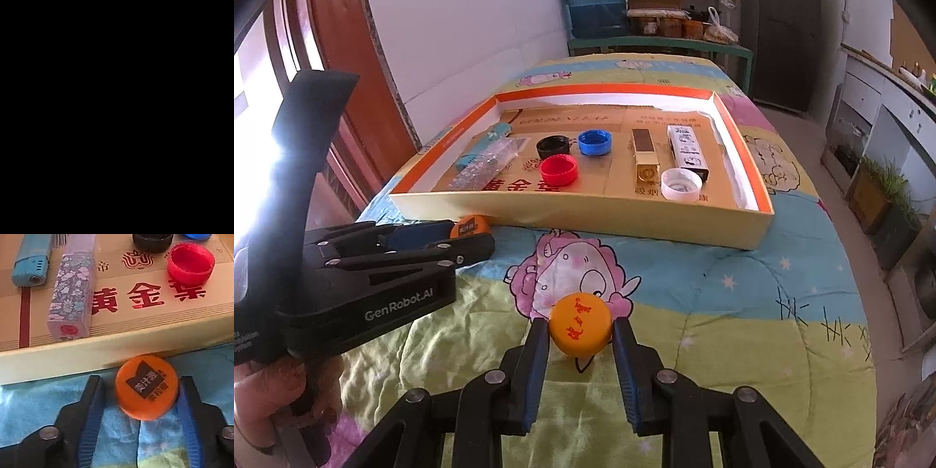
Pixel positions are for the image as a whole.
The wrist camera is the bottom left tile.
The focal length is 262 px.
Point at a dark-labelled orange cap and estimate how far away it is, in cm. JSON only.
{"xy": [146, 386], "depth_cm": 11.5}
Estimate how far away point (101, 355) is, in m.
0.117
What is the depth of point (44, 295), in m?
0.158
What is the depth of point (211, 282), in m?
0.171
